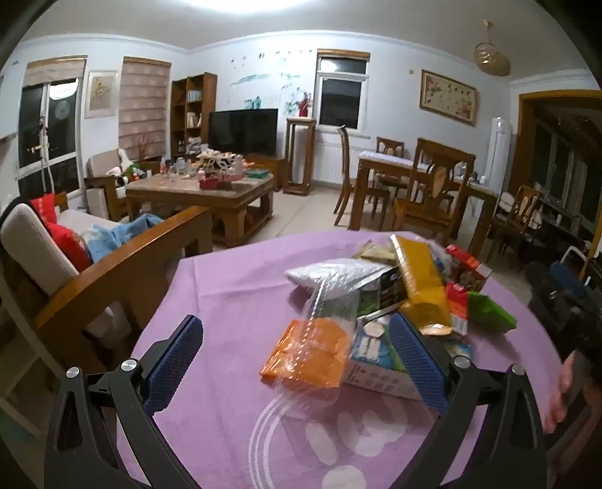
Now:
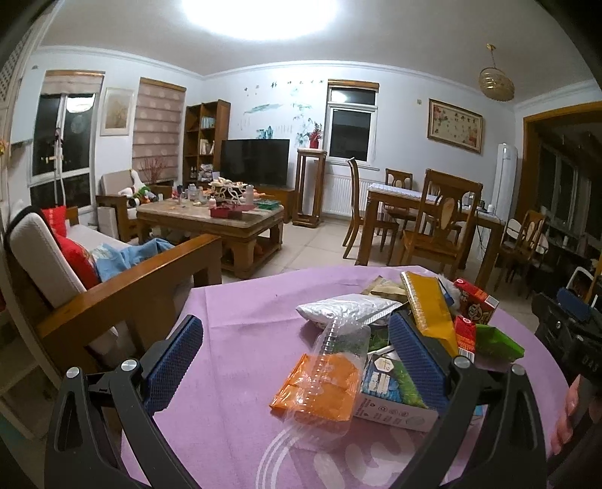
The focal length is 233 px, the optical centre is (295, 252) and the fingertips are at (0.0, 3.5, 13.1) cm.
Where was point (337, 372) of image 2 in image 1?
[325, 336]
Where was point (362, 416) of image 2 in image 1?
[352, 382]
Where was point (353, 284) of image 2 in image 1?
[342, 249]
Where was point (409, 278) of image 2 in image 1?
[398, 242]
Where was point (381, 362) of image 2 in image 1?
[371, 326]
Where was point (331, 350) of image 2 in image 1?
[318, 314]
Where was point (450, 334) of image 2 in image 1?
[442, 300]
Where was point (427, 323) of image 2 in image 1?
[417, 287]
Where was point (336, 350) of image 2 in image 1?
[324, 314]
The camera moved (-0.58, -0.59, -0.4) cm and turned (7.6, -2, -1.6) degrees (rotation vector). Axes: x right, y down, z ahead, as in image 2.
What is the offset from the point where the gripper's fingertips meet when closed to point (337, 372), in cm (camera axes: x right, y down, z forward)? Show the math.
In image 1: (325, 336)
Lens distortion: too large to triangulate
Depth by eye ≈ 16.3 cm
Right of the camera ≈ 3.3 cm
Down from the camera ≈ 9.3 cm
Offset = (right, down, depth) − fingertips = (3.3, 9.3, 16.3) − (0.0, 3.5, 13.1) = (3.3, 5.8, 3.2) cm
Is that point where the fingertips would close? no
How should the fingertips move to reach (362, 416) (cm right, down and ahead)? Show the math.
In image 1: (352, 382)
Lens distortion: too large to triangulate
Depth by eye ≈ 14.8 cm
Right of the camera ≈ 5.3 cm
Down from the camera ≈ 13.2 cm
Offset = (right, down, depth) − fingertips = (5.3, 13.2, 14.8) − (0.0, 3.5, 13.1) = (5.3, 9.7, 1.7) cm
Is that point where the fingertips would close? no
